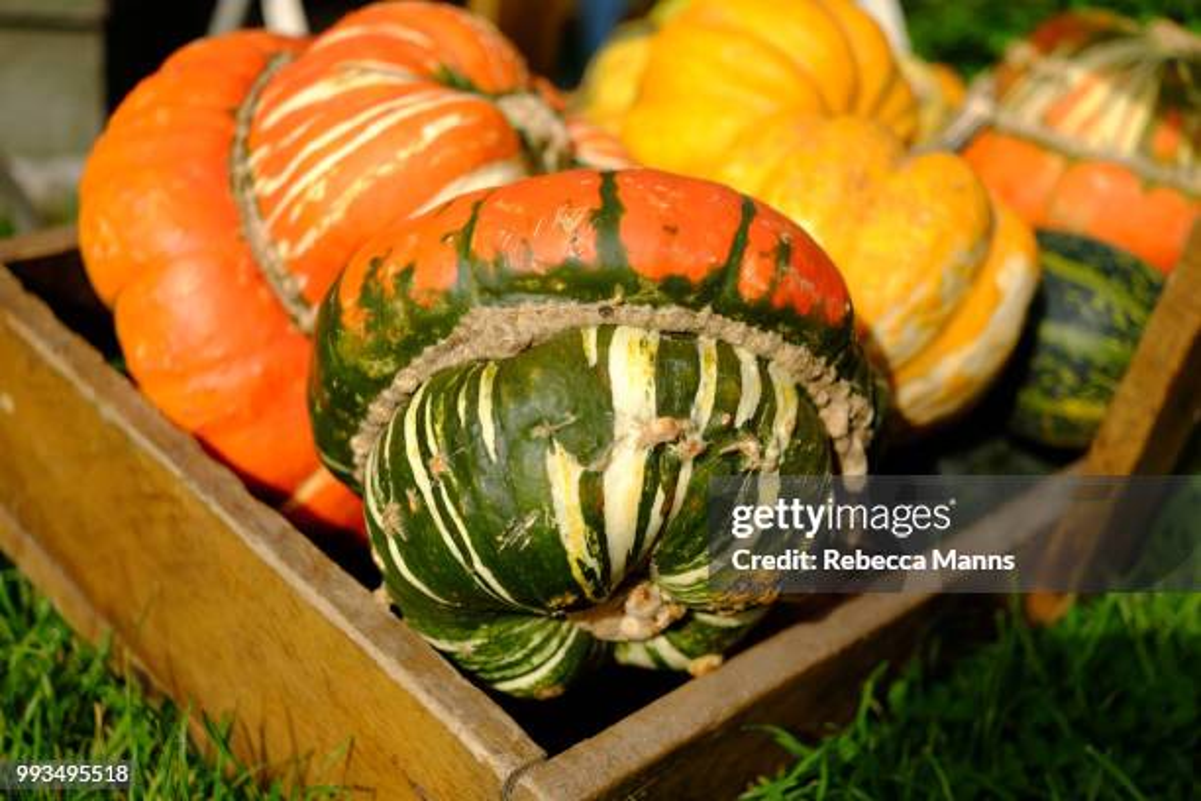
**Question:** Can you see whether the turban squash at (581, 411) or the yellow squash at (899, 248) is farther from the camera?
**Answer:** the yellow squash

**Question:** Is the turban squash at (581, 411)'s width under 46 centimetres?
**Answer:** yes

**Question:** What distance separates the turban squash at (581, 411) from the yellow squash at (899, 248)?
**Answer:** about 21.6 centimetres

